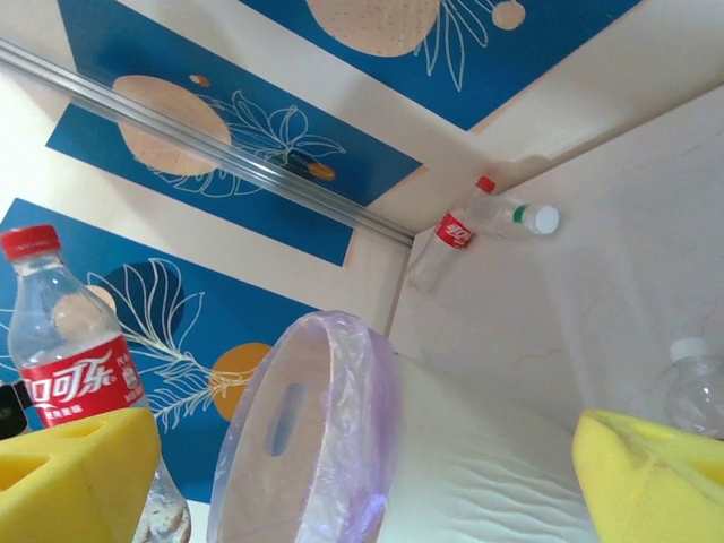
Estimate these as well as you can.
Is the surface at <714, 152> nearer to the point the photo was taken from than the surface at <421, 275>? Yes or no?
Yes.

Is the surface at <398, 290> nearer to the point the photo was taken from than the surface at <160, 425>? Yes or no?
No.

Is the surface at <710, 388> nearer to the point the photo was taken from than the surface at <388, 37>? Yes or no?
Yes.

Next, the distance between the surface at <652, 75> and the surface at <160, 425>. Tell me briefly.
90.7 cm

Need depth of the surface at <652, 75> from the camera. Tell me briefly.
Estimated at 49.6 cm.

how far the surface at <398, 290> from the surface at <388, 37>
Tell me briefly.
My estimate is 58.7 cm.

